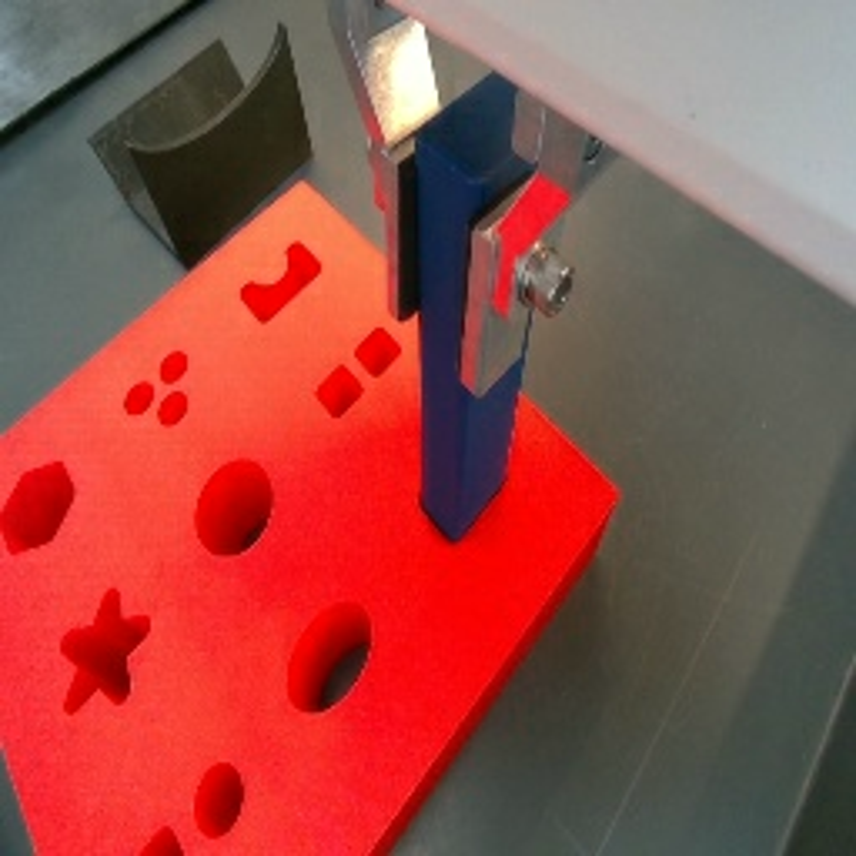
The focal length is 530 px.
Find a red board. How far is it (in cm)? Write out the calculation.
Position in the image: (219, 509)
Edge pixels: (50, 395), (433, 778)
Apparent span = sqrt((433 - 50)^2 + (778 - 395)^2) = 542 px
Physical span: about 23.5 cm
Distance = focal length * physical span / apparent span = 530 * 23.5 / 542 = 23.0 cm
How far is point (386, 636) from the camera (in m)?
0.204
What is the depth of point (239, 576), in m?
0.219
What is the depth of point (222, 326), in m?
0.275
